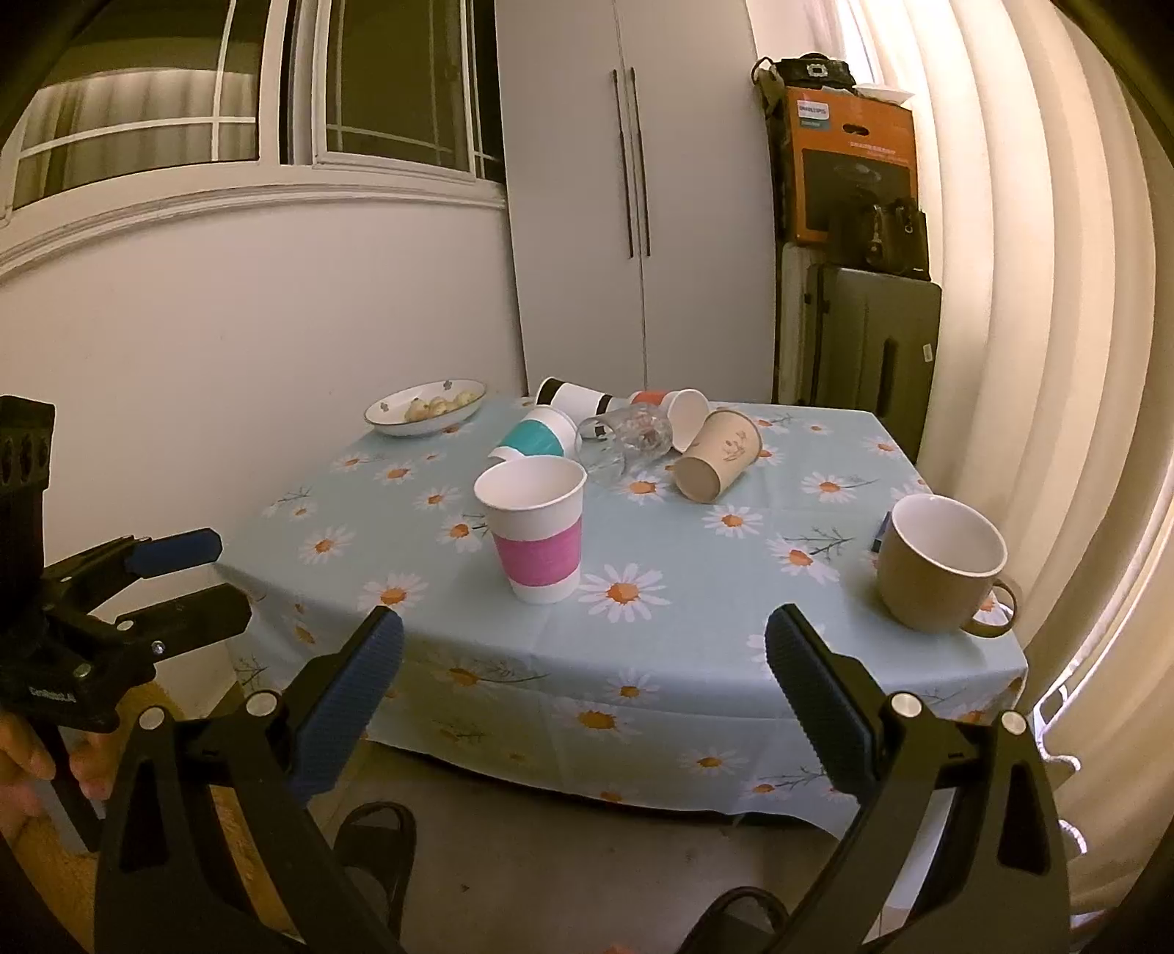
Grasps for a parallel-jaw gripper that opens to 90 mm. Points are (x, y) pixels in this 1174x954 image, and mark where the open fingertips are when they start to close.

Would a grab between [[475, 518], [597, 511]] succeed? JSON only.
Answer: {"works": true}

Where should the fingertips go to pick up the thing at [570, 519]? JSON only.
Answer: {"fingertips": [[473, 527], [598, 506]]}

